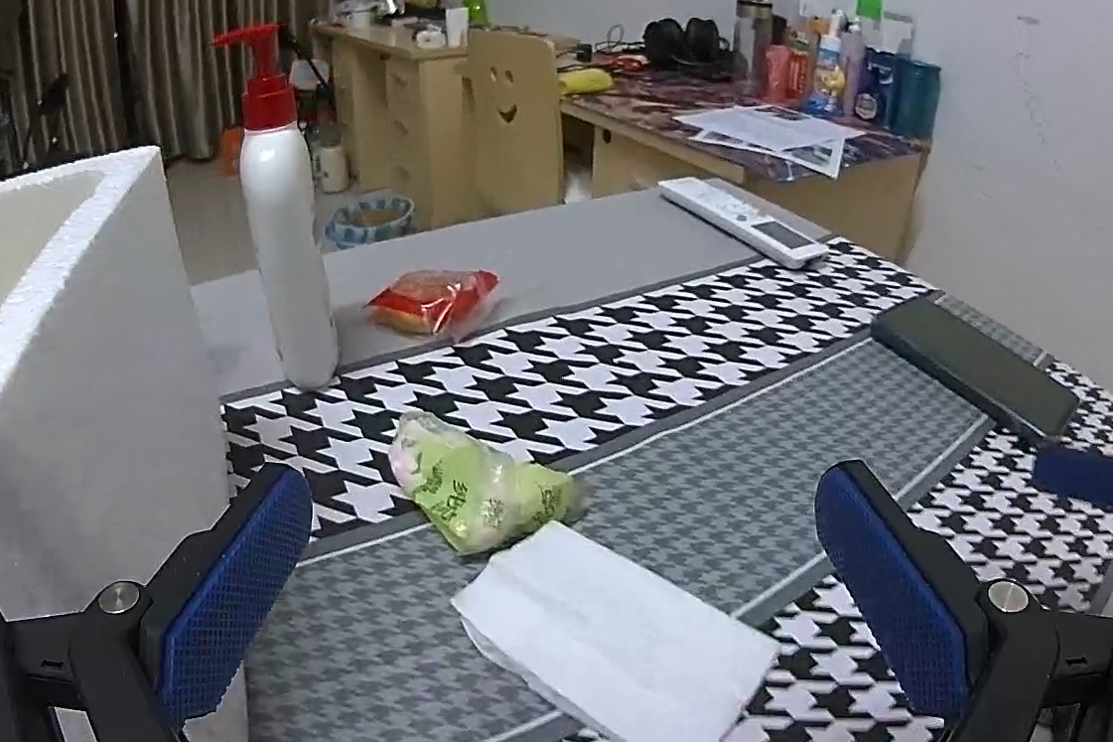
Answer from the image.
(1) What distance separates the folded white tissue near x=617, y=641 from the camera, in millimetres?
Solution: About 192 mm from the camera.
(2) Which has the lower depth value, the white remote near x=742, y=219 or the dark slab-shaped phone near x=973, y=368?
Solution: The dark slab-shaped phone is in front.
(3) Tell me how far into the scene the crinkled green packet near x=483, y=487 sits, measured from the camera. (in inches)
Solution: 9 in from the camera.
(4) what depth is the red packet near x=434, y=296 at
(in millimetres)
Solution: 379 mm.
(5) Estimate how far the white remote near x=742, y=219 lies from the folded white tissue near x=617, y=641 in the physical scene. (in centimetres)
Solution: About 40 cm.
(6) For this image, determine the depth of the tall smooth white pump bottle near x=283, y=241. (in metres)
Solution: Looks like 0.28 m.
